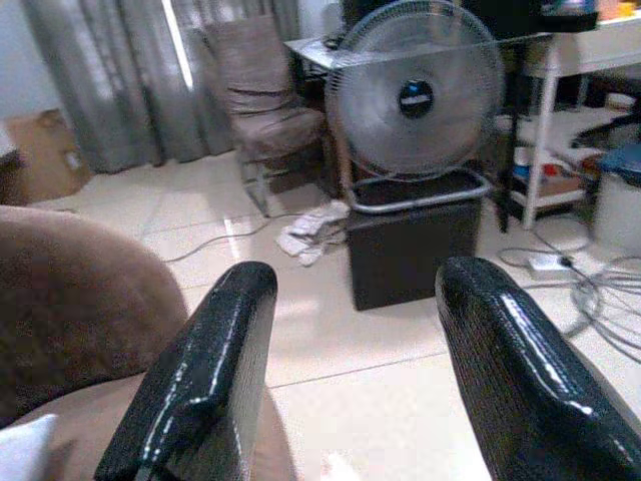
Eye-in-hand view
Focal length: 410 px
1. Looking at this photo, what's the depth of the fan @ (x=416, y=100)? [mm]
Its depth is about 1002 millimetres.
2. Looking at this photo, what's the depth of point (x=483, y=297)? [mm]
Its depth is about 77 millimetres.
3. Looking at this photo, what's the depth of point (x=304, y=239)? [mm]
Its depth is about 1585 millimetres.
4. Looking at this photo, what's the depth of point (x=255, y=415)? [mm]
Its depth is about 78 millimetres.
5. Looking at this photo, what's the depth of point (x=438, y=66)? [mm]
Its depth is about 994 millimetres.
